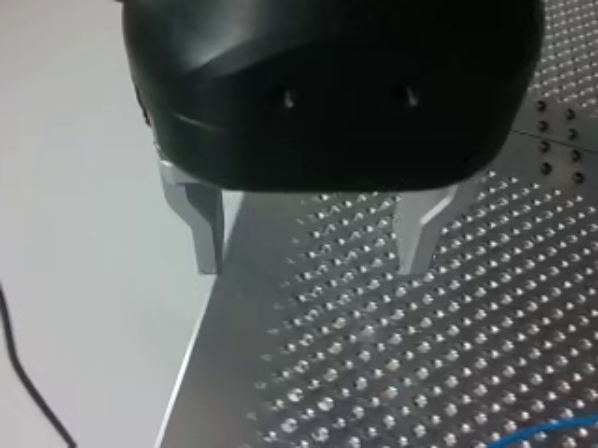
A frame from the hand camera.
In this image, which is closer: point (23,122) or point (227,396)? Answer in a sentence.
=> Point (227,396) is closest.
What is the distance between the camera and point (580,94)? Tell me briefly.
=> Looks like 0.62m.
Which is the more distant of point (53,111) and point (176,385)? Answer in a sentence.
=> Point (53,111) is the more distant one.
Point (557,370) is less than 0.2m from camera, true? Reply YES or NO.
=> NO.
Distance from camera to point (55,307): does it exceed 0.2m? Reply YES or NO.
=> YES.
